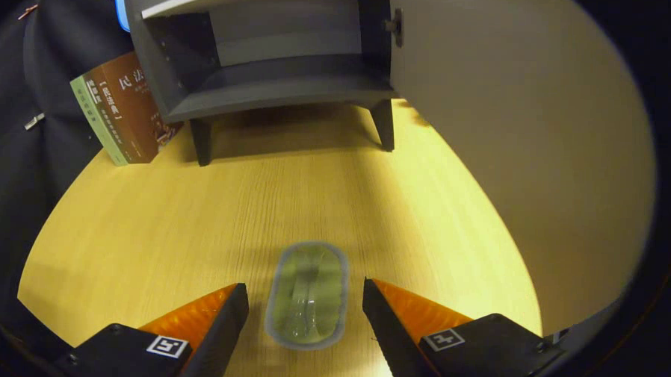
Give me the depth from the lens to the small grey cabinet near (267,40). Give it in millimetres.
465
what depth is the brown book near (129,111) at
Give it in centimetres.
31.9
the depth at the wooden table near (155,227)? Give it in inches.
11.4
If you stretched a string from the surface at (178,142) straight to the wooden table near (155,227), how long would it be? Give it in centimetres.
25.8
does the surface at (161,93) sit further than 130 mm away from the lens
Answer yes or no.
yes
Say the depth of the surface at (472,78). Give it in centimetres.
14.4
